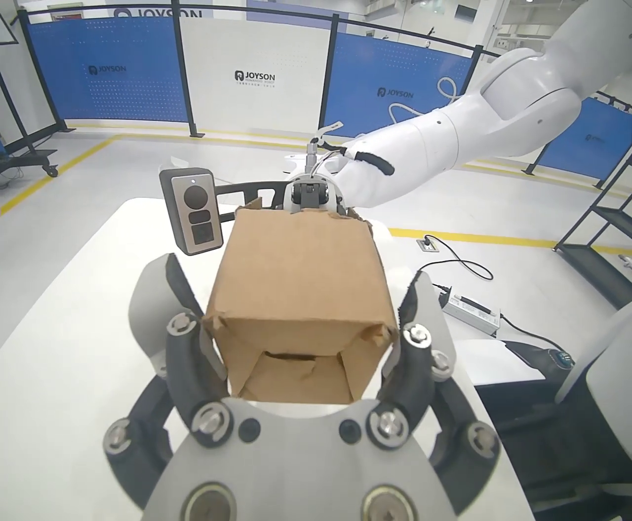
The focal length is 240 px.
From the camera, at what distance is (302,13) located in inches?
77.09

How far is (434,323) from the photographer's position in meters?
0.089

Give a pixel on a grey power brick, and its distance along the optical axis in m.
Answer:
(468, 312), 1.098 m

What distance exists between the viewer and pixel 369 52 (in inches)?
84.18

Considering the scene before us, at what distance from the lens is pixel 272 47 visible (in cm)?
209.6

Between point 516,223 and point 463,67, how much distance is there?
168.2 centimetres

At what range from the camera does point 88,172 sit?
1793mm

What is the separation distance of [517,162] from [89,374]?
4.542 metres

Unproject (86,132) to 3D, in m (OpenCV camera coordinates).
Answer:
(-2.379, -1.464, 2.427)

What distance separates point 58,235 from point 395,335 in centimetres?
183.1

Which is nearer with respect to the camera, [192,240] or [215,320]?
[215,320]

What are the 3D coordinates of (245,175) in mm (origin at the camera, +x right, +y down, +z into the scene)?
(-481, -765, 2011)

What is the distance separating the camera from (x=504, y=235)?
1.764 m

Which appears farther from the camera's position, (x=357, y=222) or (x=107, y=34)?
(x=107, y=34)

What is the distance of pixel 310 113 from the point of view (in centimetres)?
251.8

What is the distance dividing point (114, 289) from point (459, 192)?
2.765 metres

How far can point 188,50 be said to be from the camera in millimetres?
2081

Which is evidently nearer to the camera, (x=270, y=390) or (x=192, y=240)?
(x=270, y=390)
